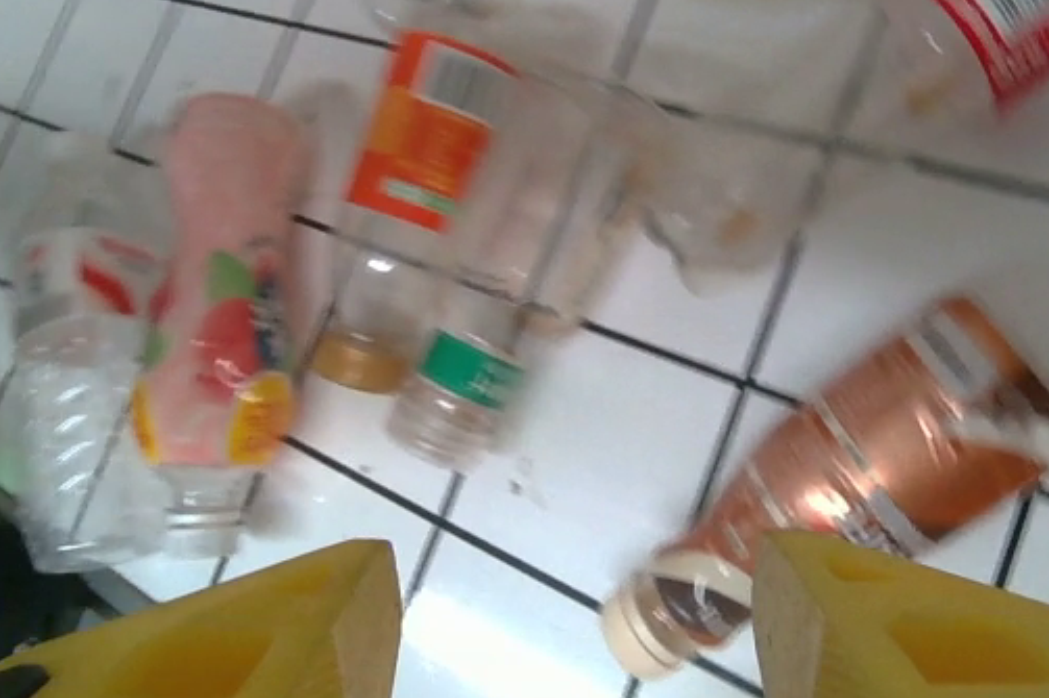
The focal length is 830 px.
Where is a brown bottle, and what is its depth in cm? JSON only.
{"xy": [868, 474], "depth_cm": 23.7}
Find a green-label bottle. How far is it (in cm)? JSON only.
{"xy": [461, 369], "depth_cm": 31.0}
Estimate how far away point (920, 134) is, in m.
0.311
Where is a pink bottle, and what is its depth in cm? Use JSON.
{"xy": [222, 328], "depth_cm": 35.0}
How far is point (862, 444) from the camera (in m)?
0.239
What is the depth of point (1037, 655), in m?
0.064
